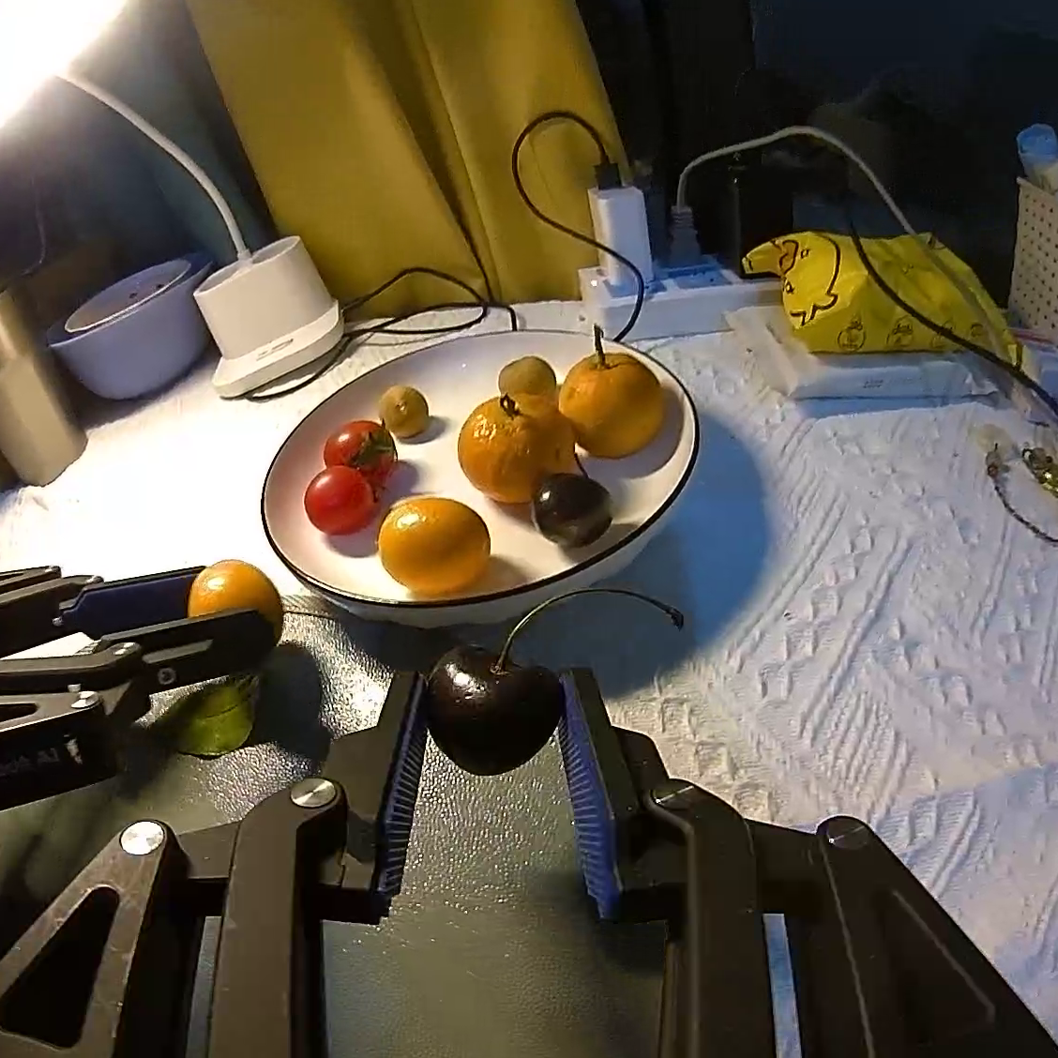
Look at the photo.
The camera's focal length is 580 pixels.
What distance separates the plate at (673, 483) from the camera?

0.184 meters.

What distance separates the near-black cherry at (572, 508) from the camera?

0.187 meters.

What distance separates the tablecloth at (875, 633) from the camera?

0.155 meters.

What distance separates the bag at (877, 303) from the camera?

0.208 meters.

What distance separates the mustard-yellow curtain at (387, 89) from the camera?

0.271 meters.

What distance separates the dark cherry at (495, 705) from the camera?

0.110 meters.

